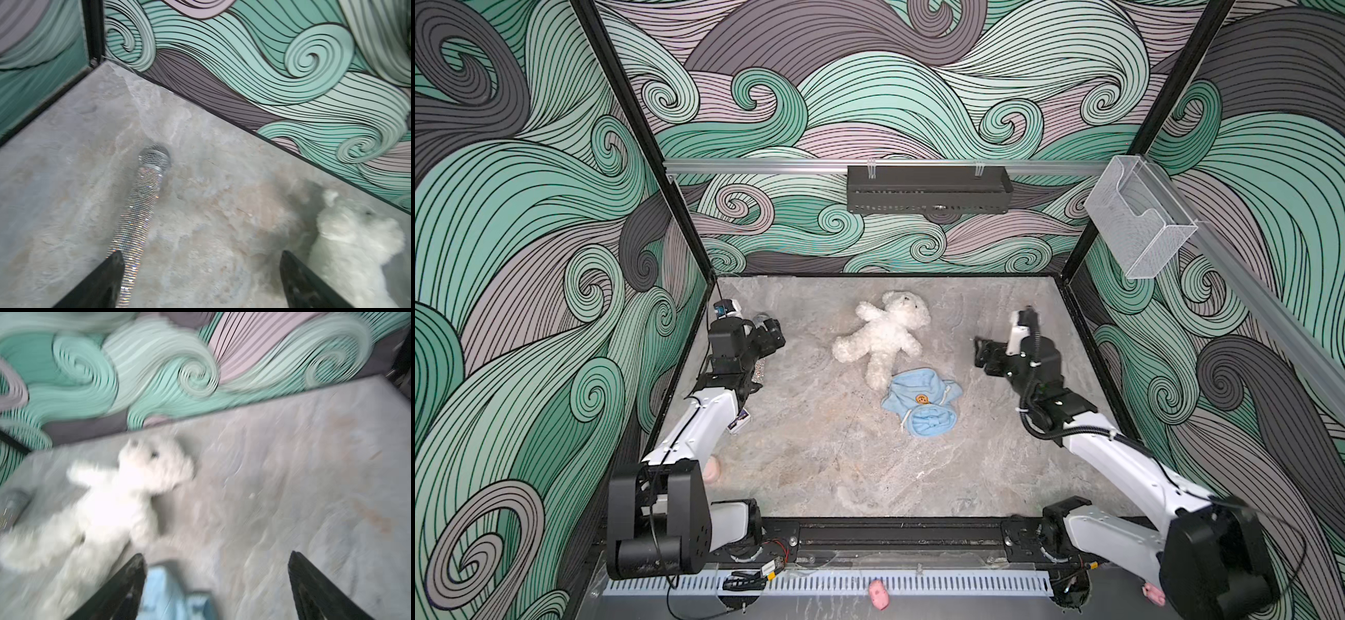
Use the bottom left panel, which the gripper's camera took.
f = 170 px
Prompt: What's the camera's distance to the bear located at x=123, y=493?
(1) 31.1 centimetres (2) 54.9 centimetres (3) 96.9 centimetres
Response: 1

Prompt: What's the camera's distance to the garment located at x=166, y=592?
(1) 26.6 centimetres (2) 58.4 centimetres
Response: 1

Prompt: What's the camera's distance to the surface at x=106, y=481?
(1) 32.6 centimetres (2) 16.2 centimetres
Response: 1

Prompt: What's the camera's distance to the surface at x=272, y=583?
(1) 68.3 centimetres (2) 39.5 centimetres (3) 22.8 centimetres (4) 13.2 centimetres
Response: 3

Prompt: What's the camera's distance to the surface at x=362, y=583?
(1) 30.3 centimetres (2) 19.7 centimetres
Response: 2

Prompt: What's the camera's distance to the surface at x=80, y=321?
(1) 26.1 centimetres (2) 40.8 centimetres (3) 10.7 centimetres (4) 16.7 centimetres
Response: 2

